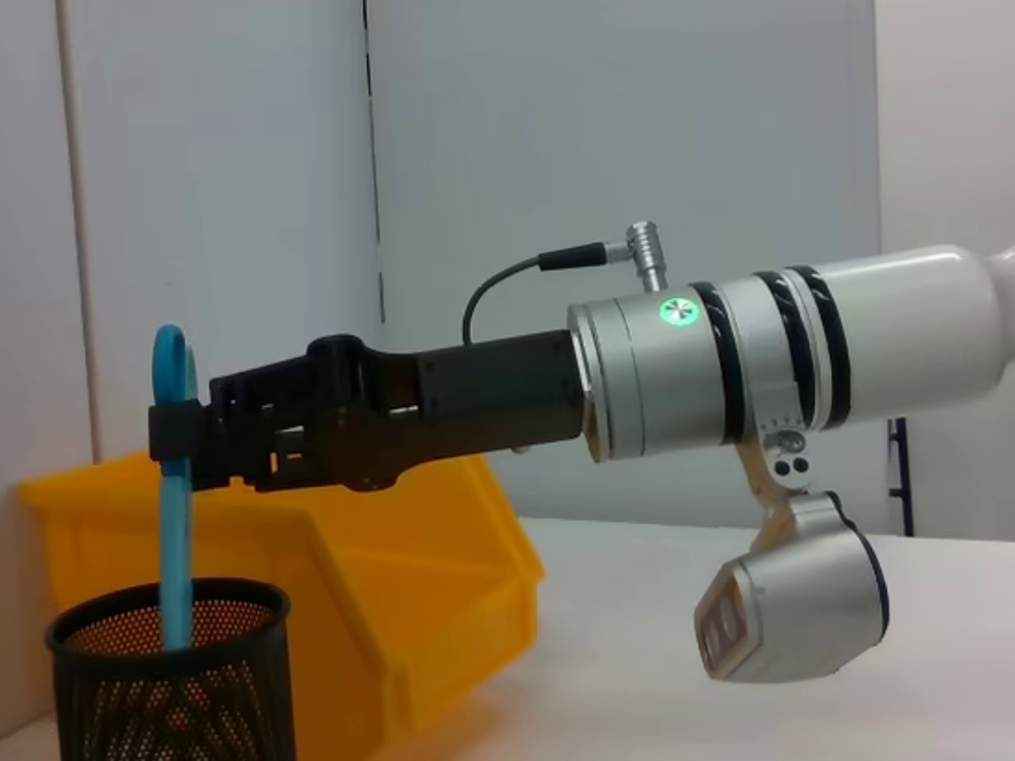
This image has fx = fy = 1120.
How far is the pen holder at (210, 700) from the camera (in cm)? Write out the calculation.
Actual size ≈ 7.5 cm
Edge pixels: (54, 669), (288, 669)
Size in pixels = 288 - 54 = 234 px
Depth = focal length * actual size / size in pixels = 1120 * 7.5 / 234 = 35.9 cm
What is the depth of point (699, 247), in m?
0.864
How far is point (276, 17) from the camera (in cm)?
80.8
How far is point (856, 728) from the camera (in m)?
0.504
